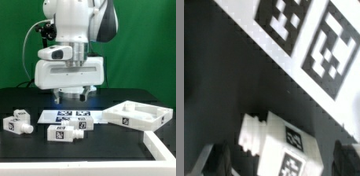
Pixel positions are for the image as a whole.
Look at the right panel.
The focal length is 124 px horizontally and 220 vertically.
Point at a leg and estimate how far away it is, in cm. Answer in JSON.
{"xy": [277, 148], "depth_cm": 12.8}
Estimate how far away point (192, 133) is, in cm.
16.1
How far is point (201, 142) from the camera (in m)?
0.163
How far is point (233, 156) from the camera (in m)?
0.166
